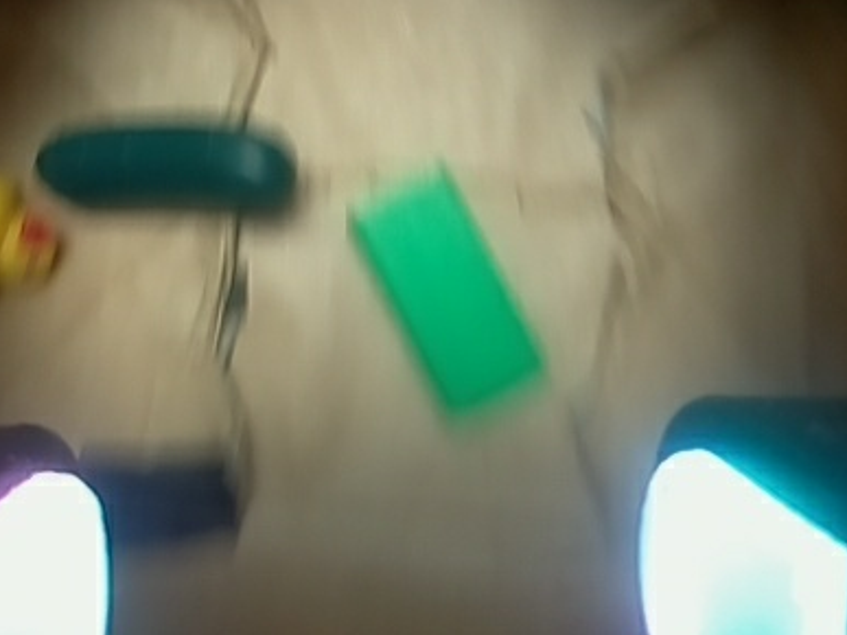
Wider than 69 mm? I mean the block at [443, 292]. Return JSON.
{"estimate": false}
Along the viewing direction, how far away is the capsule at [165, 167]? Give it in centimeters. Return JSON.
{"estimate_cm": 19.3}
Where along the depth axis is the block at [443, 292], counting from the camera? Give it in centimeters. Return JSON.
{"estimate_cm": 19.8}
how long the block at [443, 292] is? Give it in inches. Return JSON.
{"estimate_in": 2.5}
